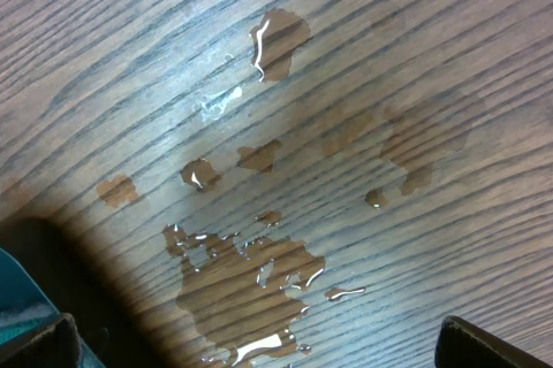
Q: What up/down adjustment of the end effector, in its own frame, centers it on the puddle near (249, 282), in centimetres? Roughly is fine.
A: Move 5 cm down.
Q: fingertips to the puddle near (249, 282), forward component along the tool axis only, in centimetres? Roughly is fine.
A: The puddle near (249, 282): 9 cm.
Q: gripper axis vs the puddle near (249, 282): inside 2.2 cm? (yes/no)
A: no
